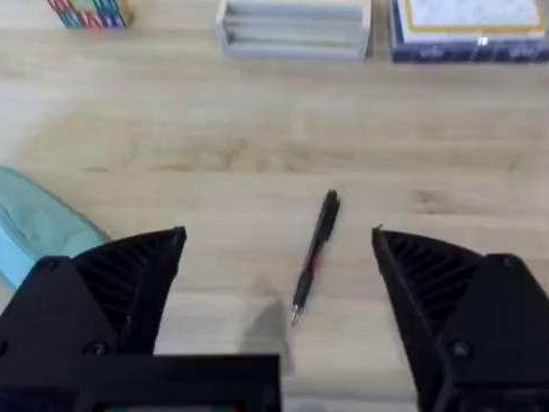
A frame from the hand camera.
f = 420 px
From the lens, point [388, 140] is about 18.8 inches away.
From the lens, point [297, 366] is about 15.1 inches away.
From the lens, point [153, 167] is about 18.7 inches away.
